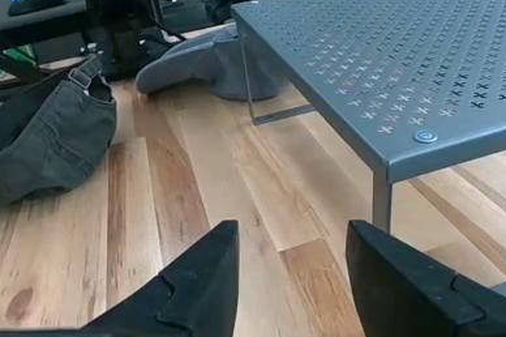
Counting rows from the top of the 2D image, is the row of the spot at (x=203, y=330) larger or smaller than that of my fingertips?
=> The row number is larger for the spot at (x=203, y=330).
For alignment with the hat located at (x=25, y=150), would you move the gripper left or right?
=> It's left for the hat located at (x=25, y=150).
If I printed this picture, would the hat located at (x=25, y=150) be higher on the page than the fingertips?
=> Yes.
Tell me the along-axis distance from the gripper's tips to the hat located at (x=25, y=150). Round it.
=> 26 centimeters from the fingertips.
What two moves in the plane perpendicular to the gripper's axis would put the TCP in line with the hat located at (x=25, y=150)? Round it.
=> Go 22 centimeters left and 7 centimeters down.
